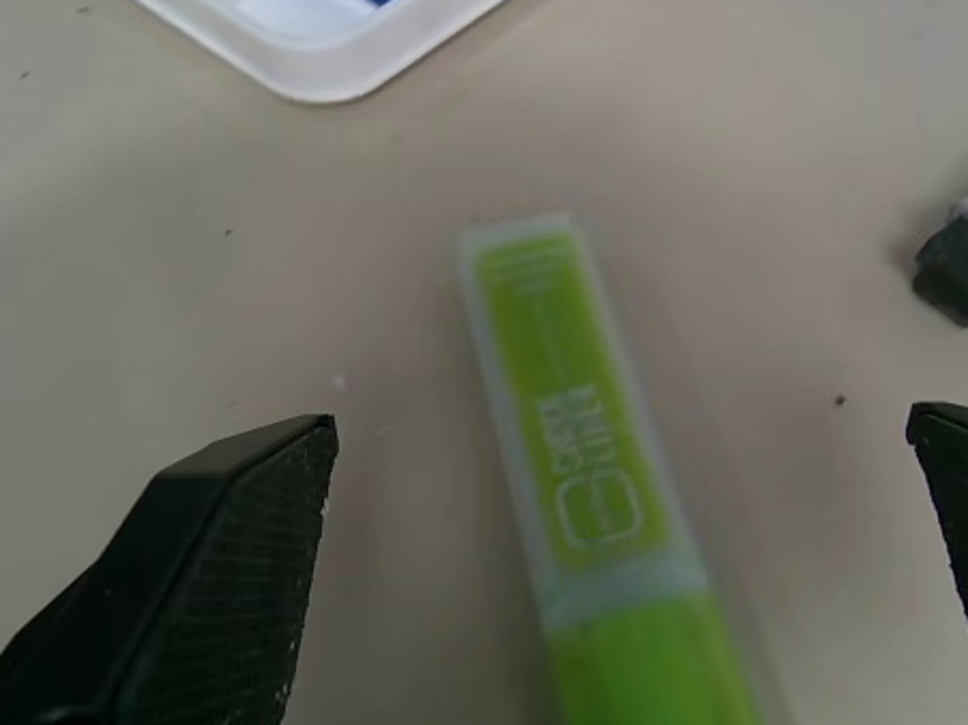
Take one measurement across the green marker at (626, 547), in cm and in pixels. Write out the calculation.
Actual size ≈ 2.5 cm
Endpoints: (530, 571), (689, 533)
Apparent size = √((689 − 530)² + (571 − 533)²) = 163 px
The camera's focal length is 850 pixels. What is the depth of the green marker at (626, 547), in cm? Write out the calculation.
Depth = focal length × actual size / apparent size = 850 × 2.5 / 163 = 13.0 cm
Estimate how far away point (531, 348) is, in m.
0.148
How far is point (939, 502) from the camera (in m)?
0.096
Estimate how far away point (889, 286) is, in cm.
16.6
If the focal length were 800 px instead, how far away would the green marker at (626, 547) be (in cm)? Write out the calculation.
Depth = focal length × actual size / apparent size = 800 × 2.5 / 163 = 12.3 cm
